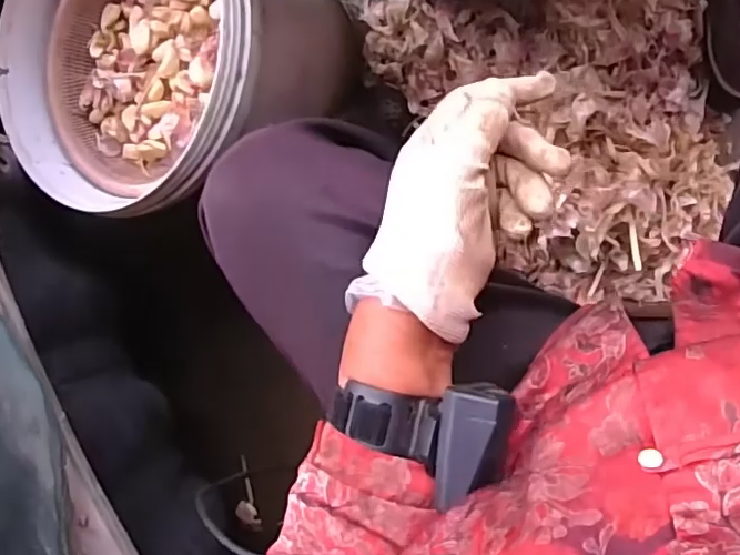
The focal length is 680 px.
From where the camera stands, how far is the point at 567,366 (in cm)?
39.9

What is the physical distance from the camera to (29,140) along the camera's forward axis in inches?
25.92

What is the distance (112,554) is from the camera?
490 mm

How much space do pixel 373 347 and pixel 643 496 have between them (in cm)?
15.3

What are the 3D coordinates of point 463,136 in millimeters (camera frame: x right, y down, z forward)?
(47, -73, 345)

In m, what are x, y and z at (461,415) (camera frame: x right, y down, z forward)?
(0.045, 0.070, 0.341)

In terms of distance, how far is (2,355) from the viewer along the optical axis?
1.517 feet

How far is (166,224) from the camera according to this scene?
84.9 centimetres

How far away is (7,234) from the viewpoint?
56.8cm

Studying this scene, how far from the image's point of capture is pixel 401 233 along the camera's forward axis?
1.142 ft

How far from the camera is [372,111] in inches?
33.08

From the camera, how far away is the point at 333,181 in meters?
0.44

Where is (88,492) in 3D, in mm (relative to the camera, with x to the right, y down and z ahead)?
(-231, 171, 492)
